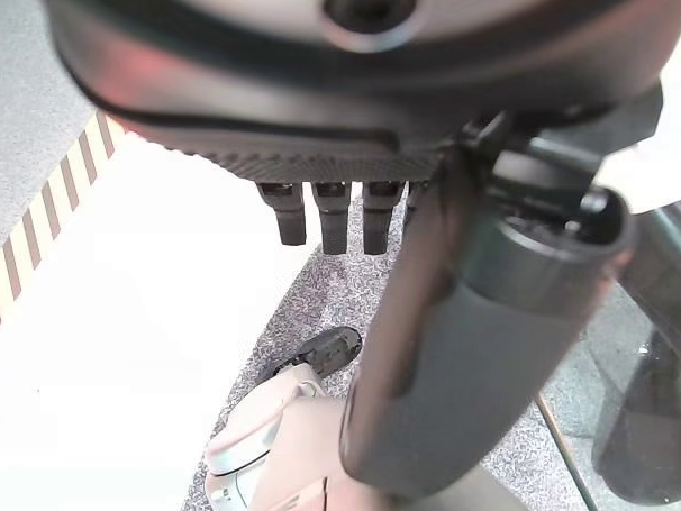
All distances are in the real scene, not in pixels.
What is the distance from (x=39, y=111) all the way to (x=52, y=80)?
69mm

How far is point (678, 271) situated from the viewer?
0.312 meters

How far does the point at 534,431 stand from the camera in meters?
0.596

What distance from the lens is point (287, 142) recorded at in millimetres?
65

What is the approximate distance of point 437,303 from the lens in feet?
0.224

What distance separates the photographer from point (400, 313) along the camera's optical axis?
0.263ft

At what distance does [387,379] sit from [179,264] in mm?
605

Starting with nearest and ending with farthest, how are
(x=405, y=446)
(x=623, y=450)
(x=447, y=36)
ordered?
(x=447, y=36)
(x=405, y=446)
(x=623, y=450)

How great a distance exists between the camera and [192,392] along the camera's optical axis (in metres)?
0.570

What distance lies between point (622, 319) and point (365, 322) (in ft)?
1.590

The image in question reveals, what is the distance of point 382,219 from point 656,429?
2.445ft

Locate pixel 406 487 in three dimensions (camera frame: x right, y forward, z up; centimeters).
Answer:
(2.2, 10.9, -7.8)

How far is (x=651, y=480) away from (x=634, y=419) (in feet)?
0.347

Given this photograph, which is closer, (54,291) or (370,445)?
(370,445)

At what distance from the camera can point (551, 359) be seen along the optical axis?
6.5cm

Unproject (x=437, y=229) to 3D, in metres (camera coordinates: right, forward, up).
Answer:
(0.020, 0.067, 0.005)

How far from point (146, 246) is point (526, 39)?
685mm

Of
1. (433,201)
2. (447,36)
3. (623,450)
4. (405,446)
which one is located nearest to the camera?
(447,36)

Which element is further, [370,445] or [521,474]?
[521,474]

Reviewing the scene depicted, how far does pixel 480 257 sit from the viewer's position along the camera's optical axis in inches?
2.32

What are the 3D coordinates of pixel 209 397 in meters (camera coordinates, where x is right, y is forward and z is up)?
(-0.215, 0.569, -0.235)

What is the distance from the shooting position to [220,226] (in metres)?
0.634

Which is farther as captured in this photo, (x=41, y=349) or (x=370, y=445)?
(x=41, y=349)
